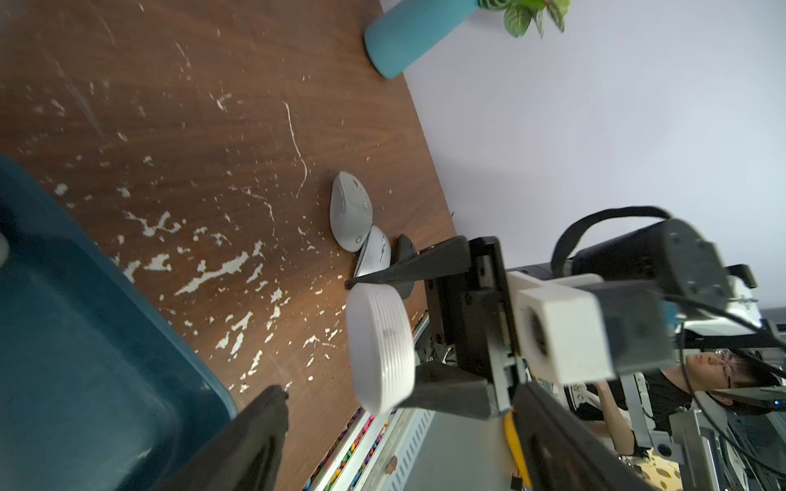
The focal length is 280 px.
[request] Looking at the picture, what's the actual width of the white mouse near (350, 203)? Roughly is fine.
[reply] 6 centimetres
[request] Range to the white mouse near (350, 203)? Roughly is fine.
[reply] 37 centimetres
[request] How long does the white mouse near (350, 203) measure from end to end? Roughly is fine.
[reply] 10 centimetres
